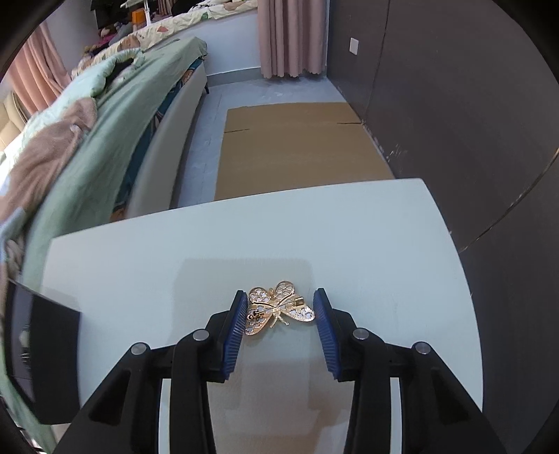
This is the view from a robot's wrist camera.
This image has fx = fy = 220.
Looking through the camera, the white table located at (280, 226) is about 0.154 meters away.
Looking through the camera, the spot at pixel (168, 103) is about 0.606 meters away.
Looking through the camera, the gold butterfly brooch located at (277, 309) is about 0.125 meters away.
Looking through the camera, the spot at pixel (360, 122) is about 0.925 meters away.
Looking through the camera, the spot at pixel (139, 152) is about 0.433 meters away.
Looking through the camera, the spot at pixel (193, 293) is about 0.135 meters away.
